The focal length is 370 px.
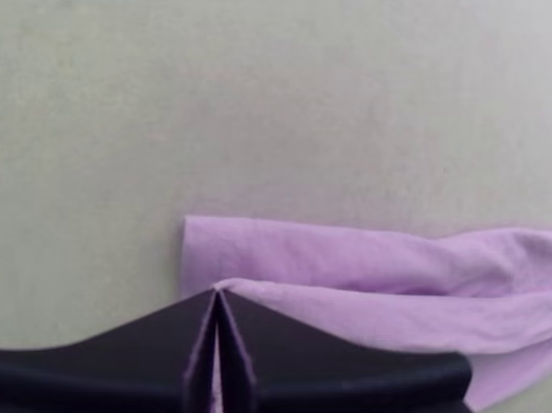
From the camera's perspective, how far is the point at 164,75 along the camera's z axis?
0.15 meters

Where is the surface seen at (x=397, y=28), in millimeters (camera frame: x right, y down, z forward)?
(74, -101, 186)

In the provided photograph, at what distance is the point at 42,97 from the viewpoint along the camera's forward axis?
0.14 m

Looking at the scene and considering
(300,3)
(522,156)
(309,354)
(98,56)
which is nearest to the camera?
(309,354)

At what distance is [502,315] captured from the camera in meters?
0.21

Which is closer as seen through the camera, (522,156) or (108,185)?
(108,185)

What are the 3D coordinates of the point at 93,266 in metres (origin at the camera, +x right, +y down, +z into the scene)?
(-0.084, 0.028, 0.153)

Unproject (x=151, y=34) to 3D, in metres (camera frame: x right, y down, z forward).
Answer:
(-0.056, -0.083, 0.151)

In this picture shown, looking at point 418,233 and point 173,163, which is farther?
point 418,233

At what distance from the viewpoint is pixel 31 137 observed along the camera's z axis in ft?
0.46

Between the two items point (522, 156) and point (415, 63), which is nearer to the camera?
point (415, 63)

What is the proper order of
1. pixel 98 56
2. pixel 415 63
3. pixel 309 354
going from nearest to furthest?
pixel 309 354, pixel 98 56, pixel 415 63

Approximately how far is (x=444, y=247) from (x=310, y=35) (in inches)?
5.23

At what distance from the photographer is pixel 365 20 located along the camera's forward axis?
18.0 cm

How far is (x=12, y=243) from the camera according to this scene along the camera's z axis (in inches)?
5.55

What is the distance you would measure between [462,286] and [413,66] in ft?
0.43

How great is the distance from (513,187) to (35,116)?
29.5cm

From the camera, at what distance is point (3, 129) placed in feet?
0.45

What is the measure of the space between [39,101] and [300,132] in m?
0.13

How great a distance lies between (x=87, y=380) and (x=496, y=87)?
0.886 feet

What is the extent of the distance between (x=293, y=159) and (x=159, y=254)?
78mm

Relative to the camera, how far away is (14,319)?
0.14 meters

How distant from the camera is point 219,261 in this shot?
157 millimetres
